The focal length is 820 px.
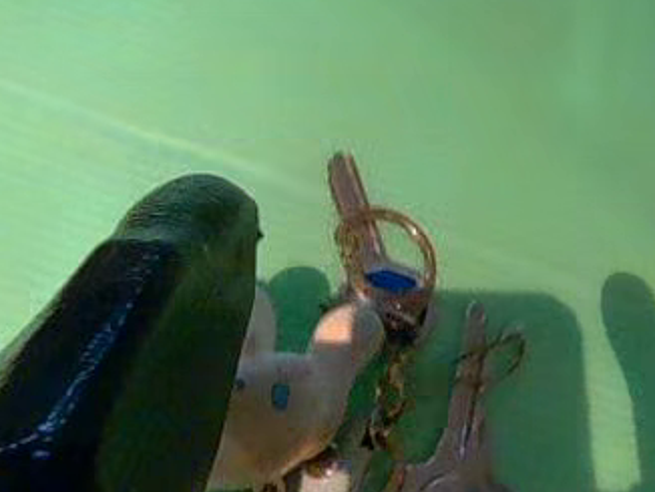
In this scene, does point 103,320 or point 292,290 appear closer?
point 103,320

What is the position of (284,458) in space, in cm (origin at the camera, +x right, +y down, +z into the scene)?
(-0.6, 3.3, 13.5)

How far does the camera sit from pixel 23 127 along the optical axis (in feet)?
0.550

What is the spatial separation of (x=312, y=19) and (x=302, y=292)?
6.7 centimetres

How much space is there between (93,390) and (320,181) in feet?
0.353

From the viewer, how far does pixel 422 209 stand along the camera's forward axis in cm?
17.0

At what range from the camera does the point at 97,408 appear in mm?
66

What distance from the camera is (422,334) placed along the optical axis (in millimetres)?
159

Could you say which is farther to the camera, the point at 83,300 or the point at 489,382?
the point at 489,382

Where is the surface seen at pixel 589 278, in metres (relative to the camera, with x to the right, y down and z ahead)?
(0.056, 0.007, 0.169)

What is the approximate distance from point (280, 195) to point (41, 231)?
4.4 cm

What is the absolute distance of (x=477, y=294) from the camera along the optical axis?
0.539 feet

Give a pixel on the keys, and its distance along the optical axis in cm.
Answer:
(378, 422), 14.9 cm

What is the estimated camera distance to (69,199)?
163 millimetres

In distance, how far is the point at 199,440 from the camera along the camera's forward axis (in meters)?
0.086

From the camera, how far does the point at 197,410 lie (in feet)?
0.279

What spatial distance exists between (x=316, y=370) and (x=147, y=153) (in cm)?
5.9
